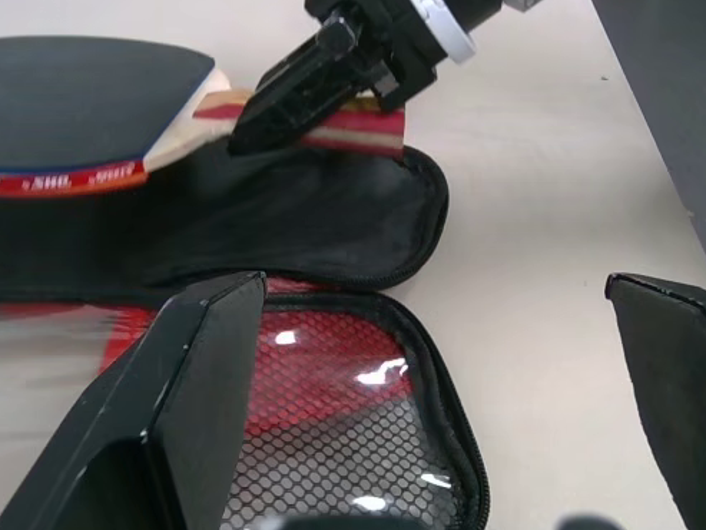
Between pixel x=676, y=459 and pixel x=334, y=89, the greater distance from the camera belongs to pixel x=334, y=89.
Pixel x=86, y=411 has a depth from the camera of 64mm.
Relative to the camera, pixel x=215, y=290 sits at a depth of 86mm.
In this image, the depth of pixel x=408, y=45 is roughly 217mm.
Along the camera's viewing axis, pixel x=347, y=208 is 270mm out.
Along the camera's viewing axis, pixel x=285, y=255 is 254mm out.
